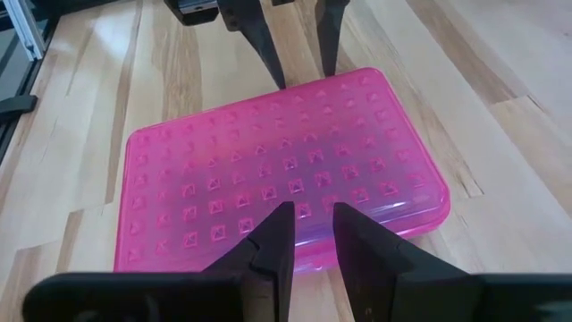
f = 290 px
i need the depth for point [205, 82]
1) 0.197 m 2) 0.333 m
2)

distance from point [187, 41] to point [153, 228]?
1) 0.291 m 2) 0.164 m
1)

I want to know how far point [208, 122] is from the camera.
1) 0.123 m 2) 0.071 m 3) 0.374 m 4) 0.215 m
4)

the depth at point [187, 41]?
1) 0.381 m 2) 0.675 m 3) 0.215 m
1)

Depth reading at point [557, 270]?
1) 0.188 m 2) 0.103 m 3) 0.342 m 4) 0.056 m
1)

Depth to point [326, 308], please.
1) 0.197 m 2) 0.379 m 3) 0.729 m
1)

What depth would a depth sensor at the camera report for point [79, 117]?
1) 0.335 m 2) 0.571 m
1)

